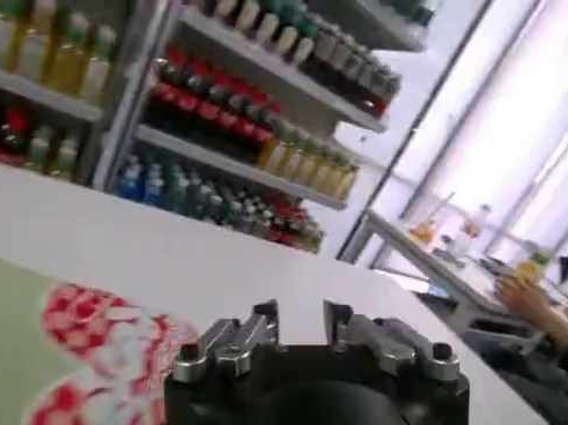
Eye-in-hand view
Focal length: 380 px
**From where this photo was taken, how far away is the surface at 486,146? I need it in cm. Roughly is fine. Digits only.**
283

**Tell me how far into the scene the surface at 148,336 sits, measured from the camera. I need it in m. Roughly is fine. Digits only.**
0.29

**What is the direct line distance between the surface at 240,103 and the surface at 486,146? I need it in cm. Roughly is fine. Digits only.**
227

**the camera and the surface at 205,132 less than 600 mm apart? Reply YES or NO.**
NO.

